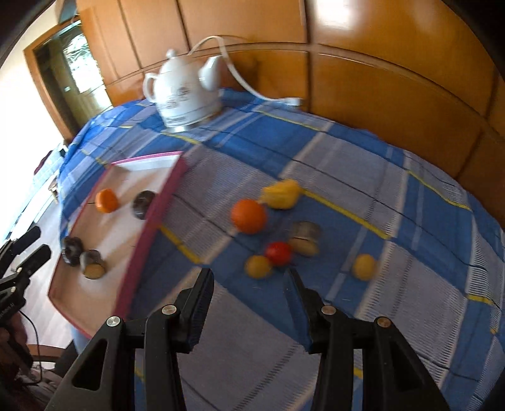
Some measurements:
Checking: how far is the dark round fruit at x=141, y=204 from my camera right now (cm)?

roughly 24.0 centimetres

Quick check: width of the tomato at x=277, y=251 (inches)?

roughly 1.1 inches

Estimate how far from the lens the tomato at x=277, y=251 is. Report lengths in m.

roughly 0.191 metres

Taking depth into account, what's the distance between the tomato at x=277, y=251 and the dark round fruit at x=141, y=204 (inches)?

roughly 7.6 inches

